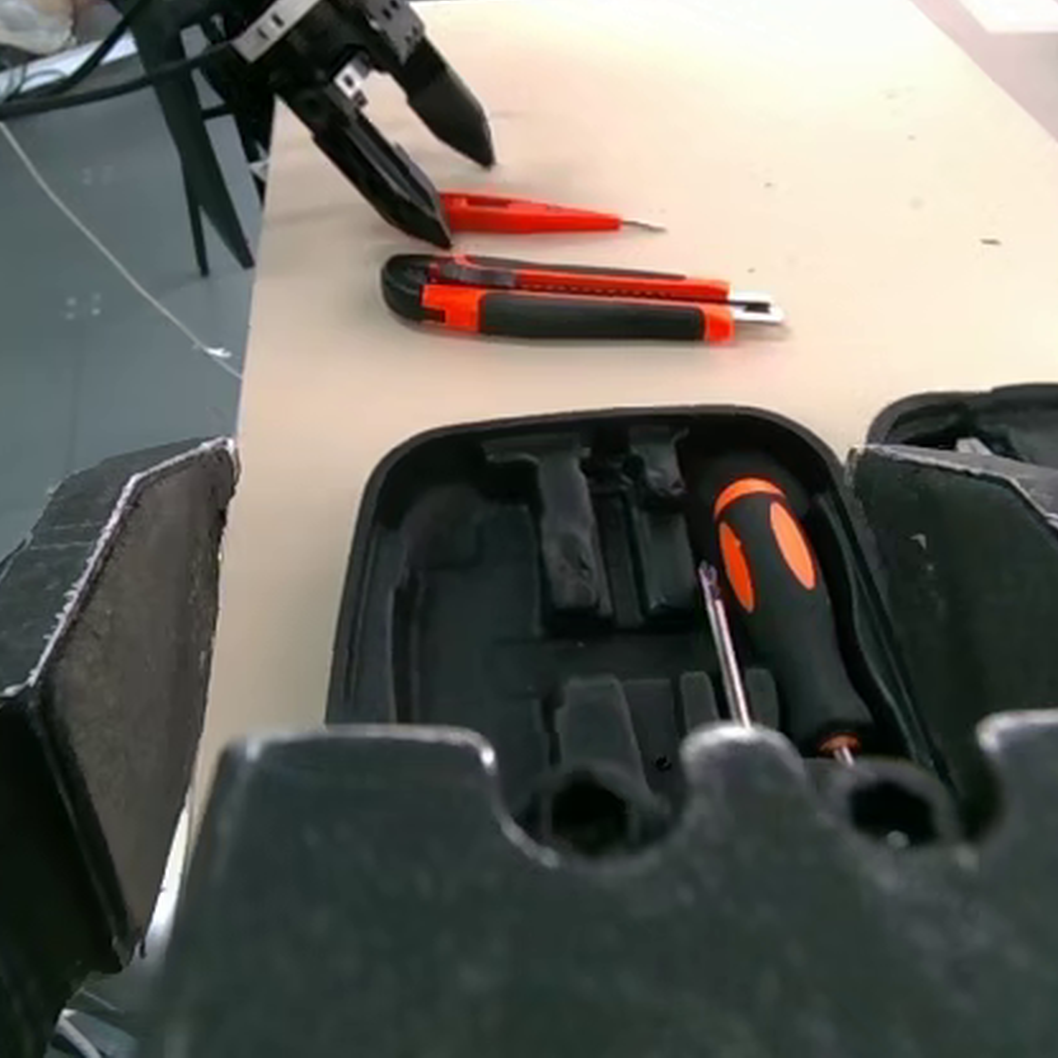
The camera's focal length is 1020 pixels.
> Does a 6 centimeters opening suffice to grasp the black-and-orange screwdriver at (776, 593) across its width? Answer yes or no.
Yes.
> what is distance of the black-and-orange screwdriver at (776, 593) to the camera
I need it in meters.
Estimated at 0.26 meters.
